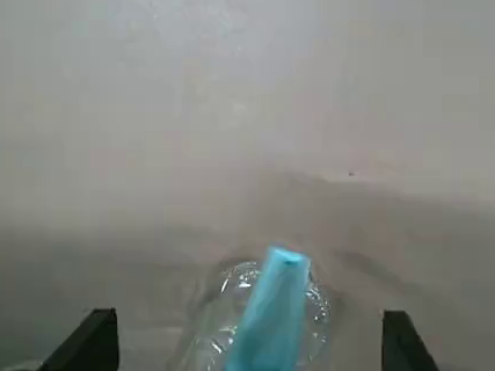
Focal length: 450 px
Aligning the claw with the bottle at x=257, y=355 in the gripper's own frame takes 0.2 centimetres to the left and 4.9 centimetres down.
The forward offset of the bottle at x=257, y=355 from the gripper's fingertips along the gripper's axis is 6.5 centimetres.
